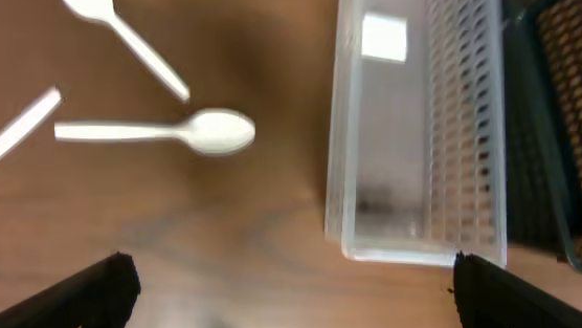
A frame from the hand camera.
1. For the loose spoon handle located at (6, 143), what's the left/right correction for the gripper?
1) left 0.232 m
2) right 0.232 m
1
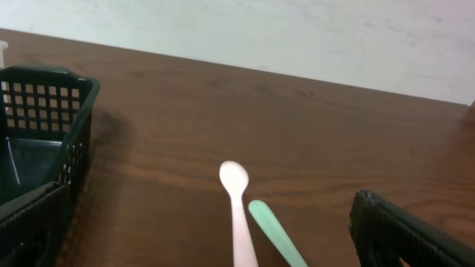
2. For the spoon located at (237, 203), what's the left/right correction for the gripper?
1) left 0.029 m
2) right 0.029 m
2
